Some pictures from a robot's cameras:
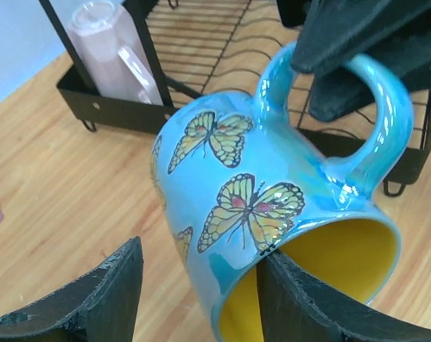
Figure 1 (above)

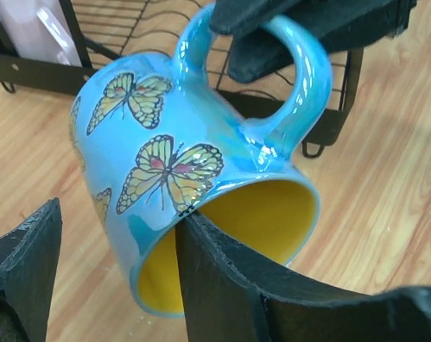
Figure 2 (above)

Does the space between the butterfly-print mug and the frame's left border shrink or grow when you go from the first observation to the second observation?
shrink
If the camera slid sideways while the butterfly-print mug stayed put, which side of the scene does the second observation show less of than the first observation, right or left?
left
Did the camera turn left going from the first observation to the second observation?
no
